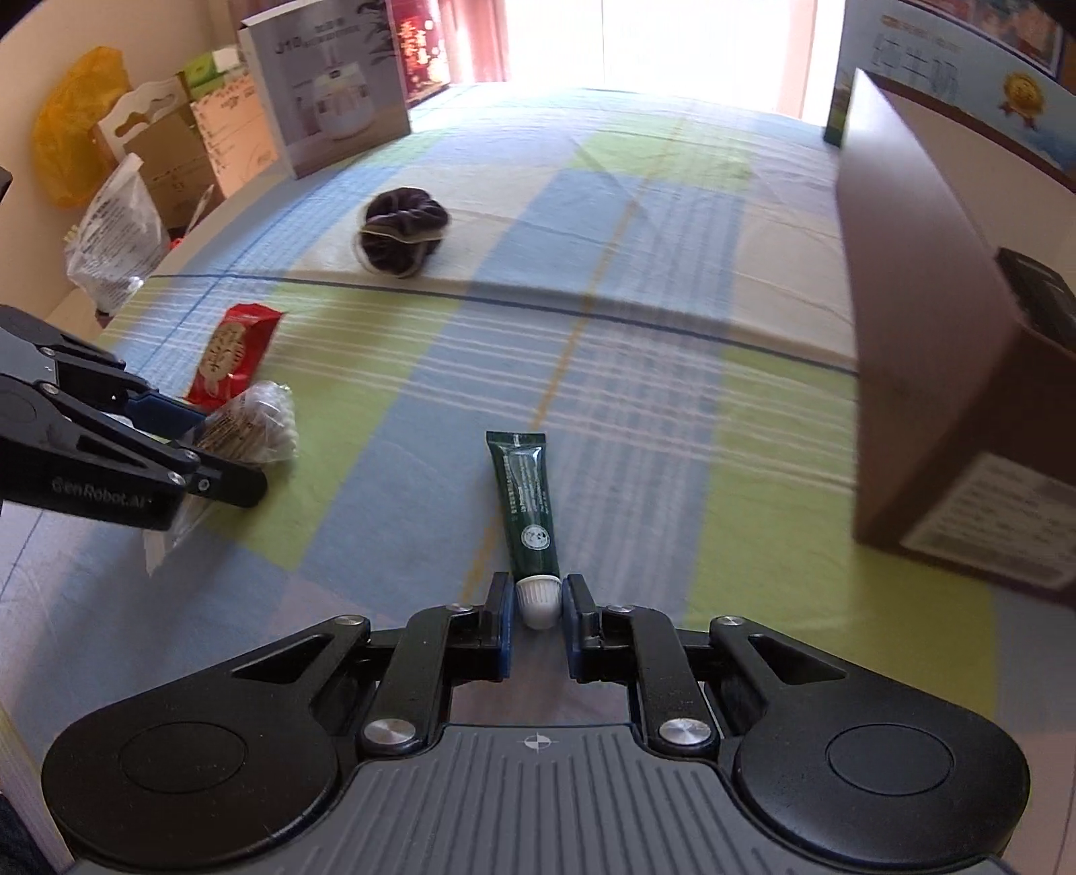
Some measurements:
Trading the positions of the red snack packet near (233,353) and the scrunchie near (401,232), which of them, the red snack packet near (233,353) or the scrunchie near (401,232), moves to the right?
The red snack packet
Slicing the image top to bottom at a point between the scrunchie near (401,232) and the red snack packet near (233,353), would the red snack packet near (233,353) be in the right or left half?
Left
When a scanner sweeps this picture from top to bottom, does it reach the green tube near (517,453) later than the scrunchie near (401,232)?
Yes
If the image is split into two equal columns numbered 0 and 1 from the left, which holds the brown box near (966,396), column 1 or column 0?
Column 1
